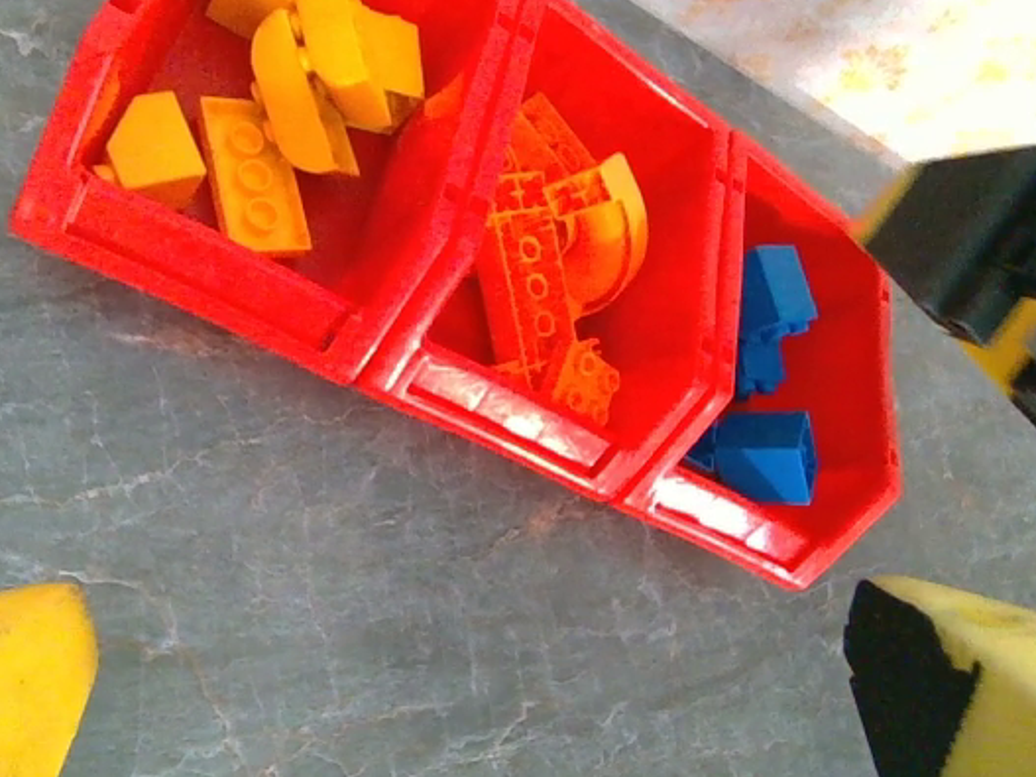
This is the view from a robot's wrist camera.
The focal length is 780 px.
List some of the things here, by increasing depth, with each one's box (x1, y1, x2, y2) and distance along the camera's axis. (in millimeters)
- yellow toy block: [106, 90, 206, 210]; 257 mm
- yellow toy block: [252, 10, 360, 177]; 290 mm
- yellow toy block: [201, 96, 313, 256]; 292 mm
- orange toy block: [545, 153, 649, 315]; 317 mm
- orange toy block: [543, 338, 621, 425]; 321 mm
- orange toy block: [478, 207, 576, 388]; 324 mm
- blue toy block: [716, 413, 818, 506]; 350 mm
- orange toy block: [521, 92, 596, 173]; 352 mm
- blue toy block: [739, 246, 818, 340]; 364 mm
- blue toy block: [684, 423, 718, 472]; 369 mm
- blue toy block: [735, 340, 786, 399]; 388 mm
- red plastic bin: [621, 138, 900, 588]; 390 mm

